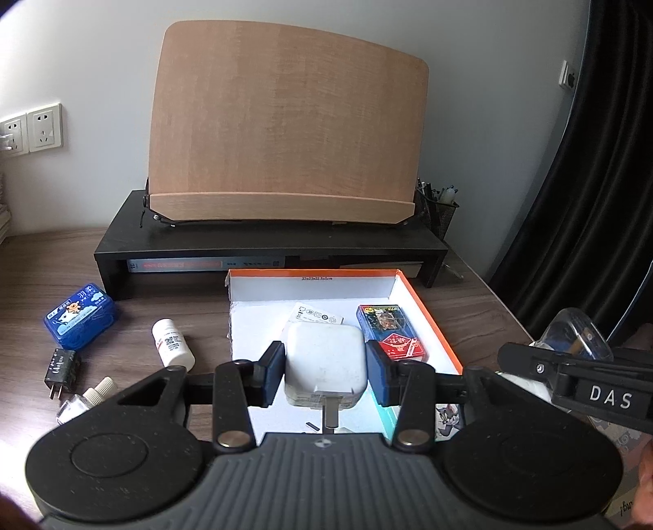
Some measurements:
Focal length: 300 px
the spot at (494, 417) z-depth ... 0.061 m.
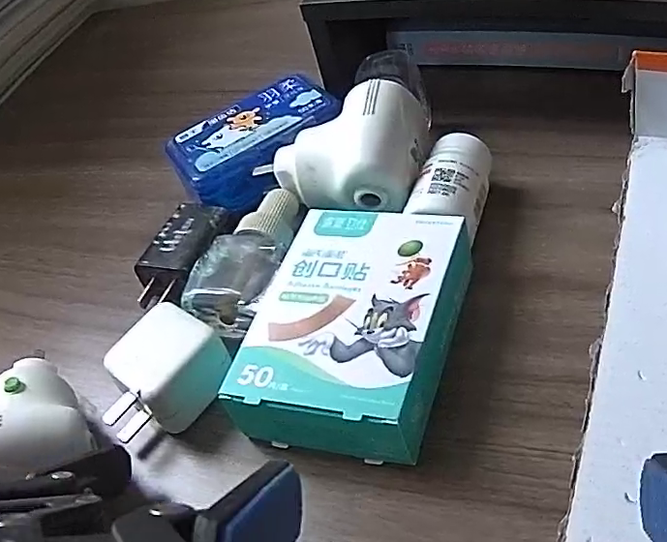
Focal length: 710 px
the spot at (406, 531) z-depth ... 0.231 m.
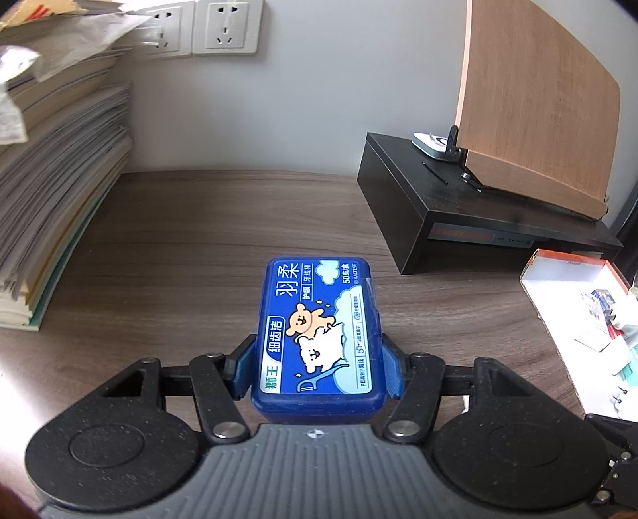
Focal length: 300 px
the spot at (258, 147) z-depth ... 0.391 m.
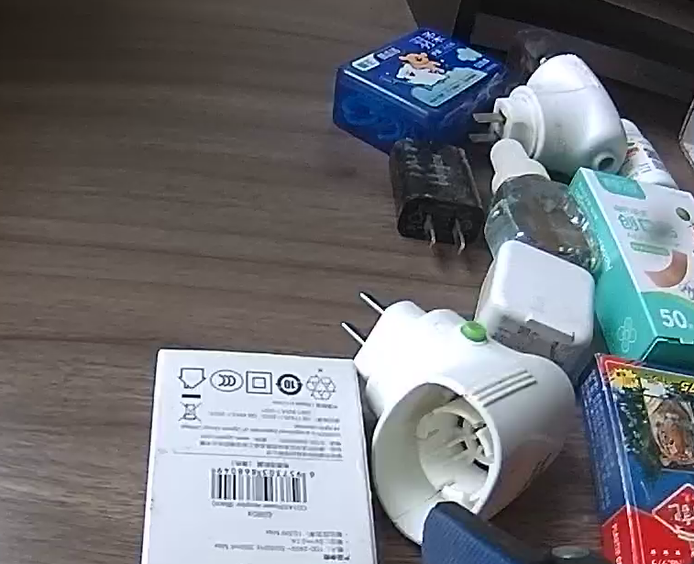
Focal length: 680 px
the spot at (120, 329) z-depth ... 0.224 m.
